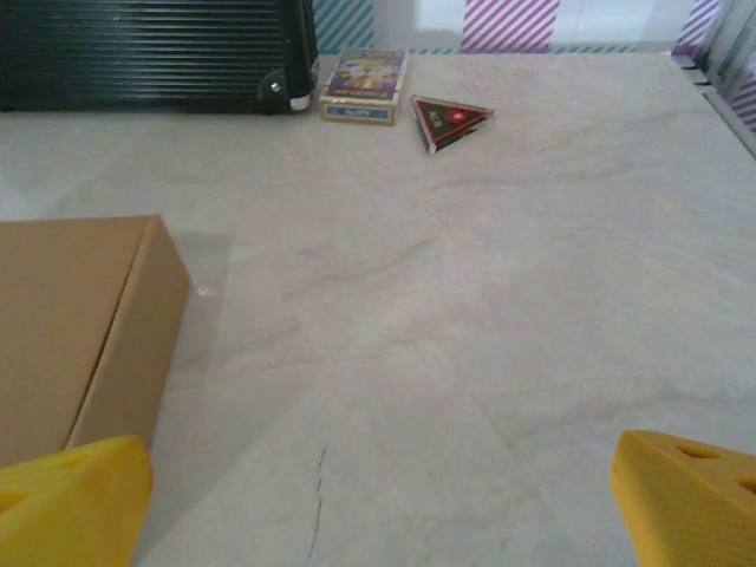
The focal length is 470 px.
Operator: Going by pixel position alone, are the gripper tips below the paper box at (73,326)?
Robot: yes
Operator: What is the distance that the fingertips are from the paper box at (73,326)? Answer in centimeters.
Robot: 15.7
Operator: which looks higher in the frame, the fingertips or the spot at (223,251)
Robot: the spot at (223,251)
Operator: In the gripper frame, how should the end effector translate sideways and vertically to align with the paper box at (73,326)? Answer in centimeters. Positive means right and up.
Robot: [-12.4, -2.6]
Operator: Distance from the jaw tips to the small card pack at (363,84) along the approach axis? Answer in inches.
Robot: 13.0
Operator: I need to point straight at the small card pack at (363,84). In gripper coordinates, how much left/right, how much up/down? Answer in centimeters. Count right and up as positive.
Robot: [-1.1, 5.3]
